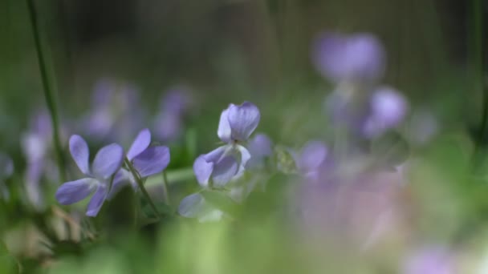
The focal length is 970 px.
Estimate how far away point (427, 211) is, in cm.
24.0
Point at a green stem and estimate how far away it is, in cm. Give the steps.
Position in the image: (141, 186)
Opposite edges: (125, 158), (159, 216)
Span in pixels = √((159 - 125)² + (216 - 158)²) = 67 px
Physical span ≈ 1.8 cm
Depth = focal length · physical span / span in pixels = 970 · 1.8 / 67 = 26.1 cm
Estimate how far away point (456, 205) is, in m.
0.241
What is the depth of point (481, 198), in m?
0.247
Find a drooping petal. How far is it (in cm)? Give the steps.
Position in the image: (75, 191)
Opposite edges: (56, 199), (97, 181)
Span in pixels = √((97 - 56)² + (199 - 181)²) = 45 px
Physical span ≈ 1.2 cm
Depth = focal length · physical span / span in pixels = 970 · 1.2 / 45 = 25.9 cm
